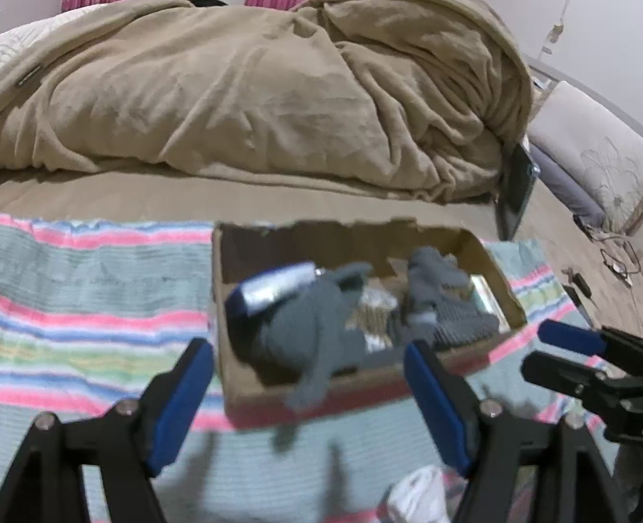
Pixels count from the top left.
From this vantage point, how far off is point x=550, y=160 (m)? 1.063
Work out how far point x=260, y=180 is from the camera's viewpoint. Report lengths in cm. 42.8
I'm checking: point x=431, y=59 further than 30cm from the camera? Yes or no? yes
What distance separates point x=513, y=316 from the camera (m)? 0.250
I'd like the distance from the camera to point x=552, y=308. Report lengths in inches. 15.0
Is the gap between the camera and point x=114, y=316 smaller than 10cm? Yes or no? no
